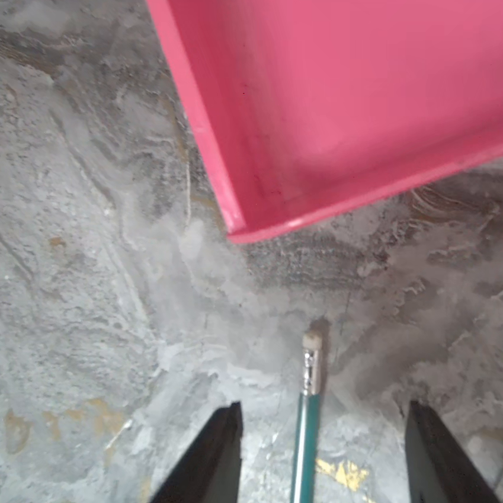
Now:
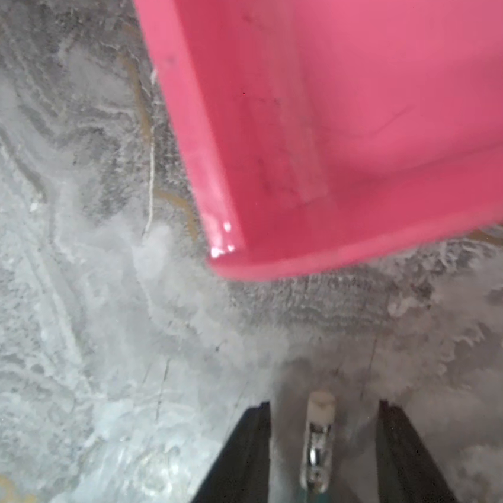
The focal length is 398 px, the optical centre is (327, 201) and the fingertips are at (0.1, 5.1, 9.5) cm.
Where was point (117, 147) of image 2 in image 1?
[163, 166]
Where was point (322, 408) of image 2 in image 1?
[311, 339]
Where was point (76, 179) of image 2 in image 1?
[135, 190]
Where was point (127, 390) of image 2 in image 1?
[179, 336]
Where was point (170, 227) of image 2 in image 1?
[203, 221]
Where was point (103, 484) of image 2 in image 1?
[167, 401]
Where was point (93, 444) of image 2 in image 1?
[159, 374]
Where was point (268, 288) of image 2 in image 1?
[273, 261]
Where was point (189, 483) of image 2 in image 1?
[225, 397]
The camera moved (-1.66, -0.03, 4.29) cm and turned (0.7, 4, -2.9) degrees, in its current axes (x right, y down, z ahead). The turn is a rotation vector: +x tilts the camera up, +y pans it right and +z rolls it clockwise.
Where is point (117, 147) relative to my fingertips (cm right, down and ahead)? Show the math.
In image 1: (163, 166)
Lens distortion: small
With the camera's turn undone = (163, 166) rotated by (-0.7, -4, 2.9) degrees = (132, 161)
Disparity in x = 132 − 117 = 15 px
Pixels from centre = 132 − 327 = -195 px
Depth = (focal length × move right − pixels from centre × move ahead) / disparity = (398 × (-1.66) − (-195) × 4.29) / 15 = (-660.68 − (-836.55)) / 15 = 175.87 / 15 = 11.7 cm
Right of the camera = (x − centre x) × depth / focal length = (117 − 327) × 11.7 / 398 = -6.2 cm
Down from the camera = (y − centre y) × depth / focal length = (147 − 201) × 11.7 / 398 = -1.6 cm
Offset = (right, down, depth) − fingertips = (-6.2, -1.6, 11.7) − (0.1, 5.1, 9.5) = (-6.3, -6.7, 2.2) cm
Between the fingers? no
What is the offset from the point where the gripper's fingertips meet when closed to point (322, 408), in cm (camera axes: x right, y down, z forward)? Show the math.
In image 1: (311, 339)
Lens distortion: small
With the camera's turn undone = (311, 339) rotated by (-0.7, -4, 2.9) degrees = (276, 344)
Disparity in y = 344 − 408 = -64 px
Pixels from centre = 344 − 201 = 143 px
Depth = (focal length × move down − pixels from centre × move ahead) / disparity = (398 × (-0.03) − 143 × 4.29) / (-64) = (-11.94 − 613.47) / (-64) = -625.41 / (-64) = 9.8 cm
Right of the camera ≈ -0.1 cm
Down from the camera ≈ 4.8 cm
Offset = (right, down, depth) − fingertips = (-0.1, 4.8, 9.8) − (0.1, 5.1, 9.5) = (-0.2, -0.3, 0.3) cm
Between the fingers? yes
